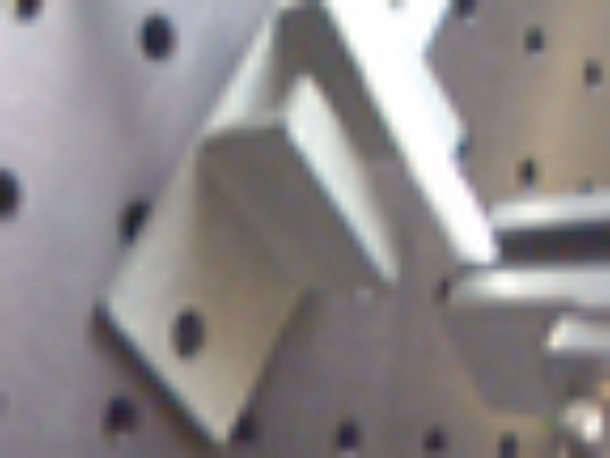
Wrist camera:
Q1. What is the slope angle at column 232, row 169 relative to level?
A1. ~87°.

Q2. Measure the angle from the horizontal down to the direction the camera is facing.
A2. ~53°.

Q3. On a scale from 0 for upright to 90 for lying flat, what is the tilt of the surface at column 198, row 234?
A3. ~88°.

